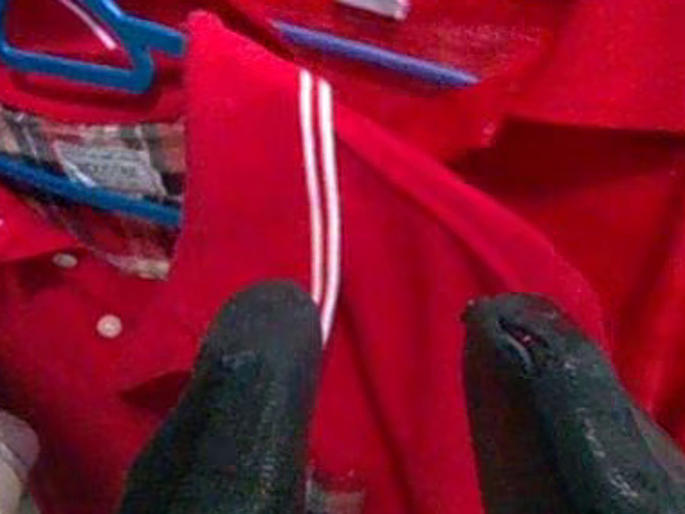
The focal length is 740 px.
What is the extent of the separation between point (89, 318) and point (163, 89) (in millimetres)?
123

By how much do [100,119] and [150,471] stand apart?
0.215 meters

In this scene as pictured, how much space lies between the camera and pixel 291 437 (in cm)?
6.9

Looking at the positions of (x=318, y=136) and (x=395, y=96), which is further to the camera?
(x=395, y=96)

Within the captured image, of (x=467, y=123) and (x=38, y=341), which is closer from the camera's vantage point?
(x=467, y=123)

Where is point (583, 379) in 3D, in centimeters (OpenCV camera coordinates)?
(2.4, 1.2, 7.2)

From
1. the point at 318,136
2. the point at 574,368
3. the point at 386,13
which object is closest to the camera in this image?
the point at 574,368

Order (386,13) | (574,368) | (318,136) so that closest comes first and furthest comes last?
(574,368) → (318,136) → (386,13)

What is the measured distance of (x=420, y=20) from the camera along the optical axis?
26.5 centimetres

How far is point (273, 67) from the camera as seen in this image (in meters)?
0.206

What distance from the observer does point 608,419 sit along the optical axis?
2.64 inches

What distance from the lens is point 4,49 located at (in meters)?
0.258

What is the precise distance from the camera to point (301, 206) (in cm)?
21.3

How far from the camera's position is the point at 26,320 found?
0.329 metres

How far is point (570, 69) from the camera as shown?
23.3 centimetres

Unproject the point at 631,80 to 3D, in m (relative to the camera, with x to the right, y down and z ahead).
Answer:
(0.091, -0.056, 0.231)

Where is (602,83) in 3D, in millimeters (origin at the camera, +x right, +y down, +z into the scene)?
(82, -55, 232)

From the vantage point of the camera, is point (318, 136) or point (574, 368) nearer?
point (574, 368)

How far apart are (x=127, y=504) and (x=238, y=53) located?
16.3cm

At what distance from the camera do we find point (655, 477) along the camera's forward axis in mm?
62

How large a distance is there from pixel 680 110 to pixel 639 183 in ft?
0.103

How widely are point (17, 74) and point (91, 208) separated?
0.183 ft

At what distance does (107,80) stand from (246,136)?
0.227 feet
